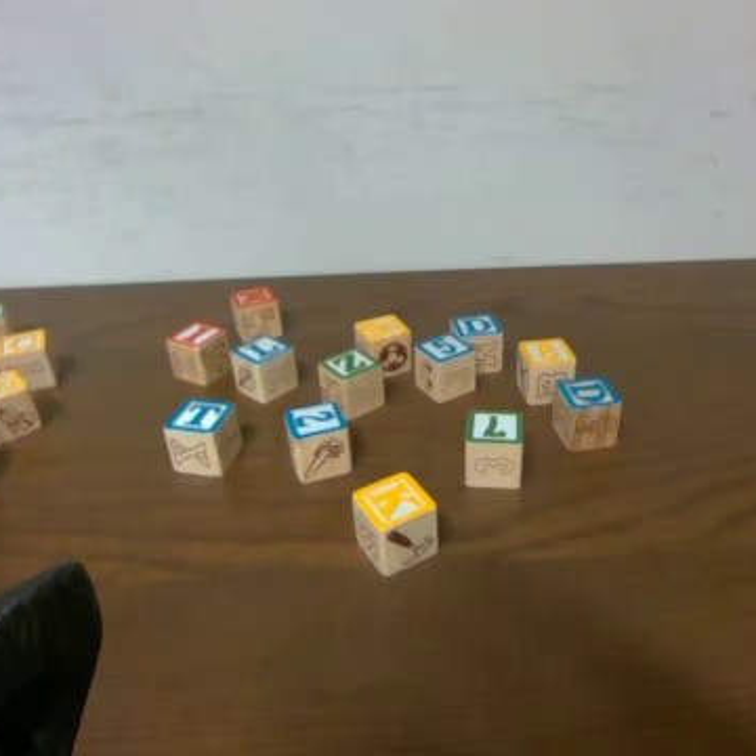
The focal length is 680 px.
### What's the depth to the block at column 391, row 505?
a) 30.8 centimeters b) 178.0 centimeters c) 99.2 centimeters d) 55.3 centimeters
a

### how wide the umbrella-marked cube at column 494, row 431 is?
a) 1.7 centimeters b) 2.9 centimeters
b

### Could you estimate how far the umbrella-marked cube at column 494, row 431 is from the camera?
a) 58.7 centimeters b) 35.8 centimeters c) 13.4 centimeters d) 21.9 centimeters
b

